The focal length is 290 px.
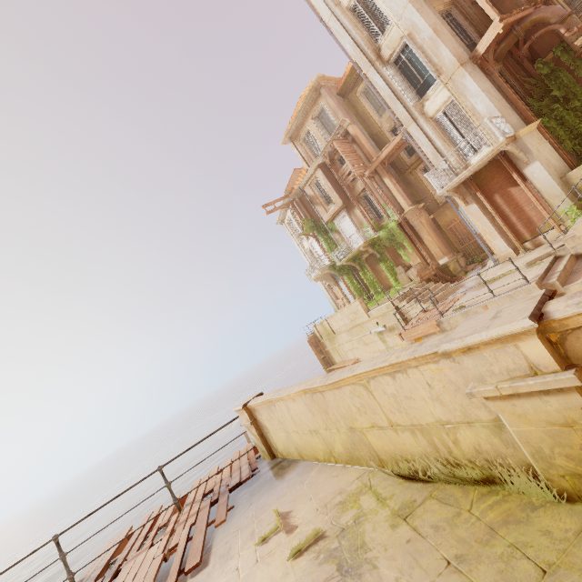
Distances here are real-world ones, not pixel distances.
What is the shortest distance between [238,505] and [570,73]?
1874 centimetres

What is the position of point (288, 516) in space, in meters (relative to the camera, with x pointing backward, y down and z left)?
(-3.55, 2.75, 0.03)

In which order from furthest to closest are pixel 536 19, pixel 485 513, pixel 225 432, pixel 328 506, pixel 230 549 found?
pixel 225 432 > pixel 536 19 > pixel 230 549 > pixel 328 506 > pixel 485 513

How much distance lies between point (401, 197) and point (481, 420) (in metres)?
20.9

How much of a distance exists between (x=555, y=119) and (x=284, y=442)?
53.6ft

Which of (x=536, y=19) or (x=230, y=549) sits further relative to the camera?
(x=536, y=19)

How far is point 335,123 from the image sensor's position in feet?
73.6

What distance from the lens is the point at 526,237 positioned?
13.3m

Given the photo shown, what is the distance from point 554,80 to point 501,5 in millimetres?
4130

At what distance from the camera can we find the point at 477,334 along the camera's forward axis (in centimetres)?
190

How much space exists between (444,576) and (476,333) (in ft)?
5.19

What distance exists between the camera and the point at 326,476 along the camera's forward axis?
154 inches

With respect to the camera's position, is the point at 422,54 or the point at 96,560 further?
the point at 422,54

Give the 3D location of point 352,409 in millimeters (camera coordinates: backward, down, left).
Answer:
(-3377, 1377, -712)

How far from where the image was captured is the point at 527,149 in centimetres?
1179

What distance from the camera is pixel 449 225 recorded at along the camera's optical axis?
2052 centimetres

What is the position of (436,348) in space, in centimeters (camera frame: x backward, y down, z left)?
(-228, 45, -113)

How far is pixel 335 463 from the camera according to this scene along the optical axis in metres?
4.11

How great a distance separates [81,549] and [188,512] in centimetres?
5479

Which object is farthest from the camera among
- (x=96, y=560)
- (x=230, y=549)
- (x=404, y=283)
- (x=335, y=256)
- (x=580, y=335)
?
(x=335, y=256)

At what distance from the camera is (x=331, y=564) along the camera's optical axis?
8.18ft

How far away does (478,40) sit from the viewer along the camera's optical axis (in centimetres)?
1361

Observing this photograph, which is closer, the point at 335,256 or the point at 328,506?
the point at 328,506
